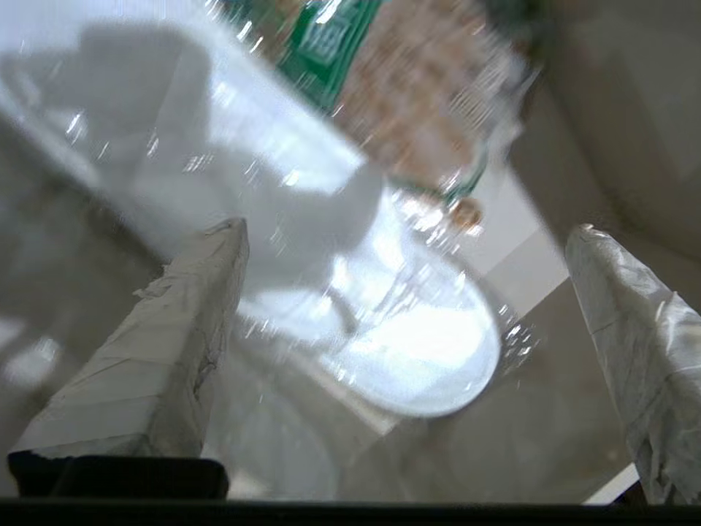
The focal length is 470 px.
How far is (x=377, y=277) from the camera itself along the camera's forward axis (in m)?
0.26

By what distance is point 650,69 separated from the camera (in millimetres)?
228

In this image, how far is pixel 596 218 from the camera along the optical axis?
36.7 cm

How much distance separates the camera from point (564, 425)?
0.30m

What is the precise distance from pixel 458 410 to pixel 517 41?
10.55 inches

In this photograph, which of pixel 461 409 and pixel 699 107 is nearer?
pixel 699 107

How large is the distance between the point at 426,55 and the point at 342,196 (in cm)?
9.4

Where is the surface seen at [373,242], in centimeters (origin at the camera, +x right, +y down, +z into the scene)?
(1.3, -1.1, 25.5)

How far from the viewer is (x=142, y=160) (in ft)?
0.73

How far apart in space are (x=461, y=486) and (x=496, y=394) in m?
0.07

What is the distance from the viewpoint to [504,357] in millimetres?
363

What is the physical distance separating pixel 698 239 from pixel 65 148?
0.37 meters

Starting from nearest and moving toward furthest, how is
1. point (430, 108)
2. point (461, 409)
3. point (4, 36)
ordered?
1. point (4, 36)
2. point (430, 108)
3. point (461, 409)

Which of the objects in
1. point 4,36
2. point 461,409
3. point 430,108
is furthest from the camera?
point 461,409

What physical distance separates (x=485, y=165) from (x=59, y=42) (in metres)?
0.24

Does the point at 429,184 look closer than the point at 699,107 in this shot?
No

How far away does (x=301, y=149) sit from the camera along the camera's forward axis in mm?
233

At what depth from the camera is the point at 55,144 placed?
0.717 feet

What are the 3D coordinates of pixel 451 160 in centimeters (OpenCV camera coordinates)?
(6.4, -6.5, 29.5)

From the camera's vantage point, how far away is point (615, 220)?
0.37 meters

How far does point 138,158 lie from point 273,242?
0.07m

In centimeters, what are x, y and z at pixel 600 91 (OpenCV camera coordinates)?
(15.1, -10.4, 27.7)

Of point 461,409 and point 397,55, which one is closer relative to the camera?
point 397,55
